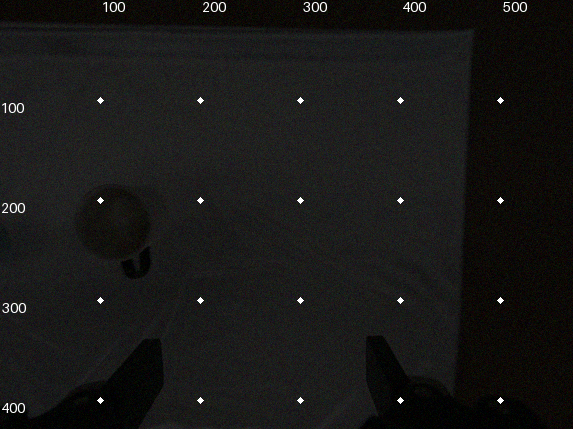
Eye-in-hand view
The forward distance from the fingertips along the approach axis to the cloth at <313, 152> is 12.1 inches.
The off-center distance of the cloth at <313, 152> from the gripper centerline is 1.8 inches right.
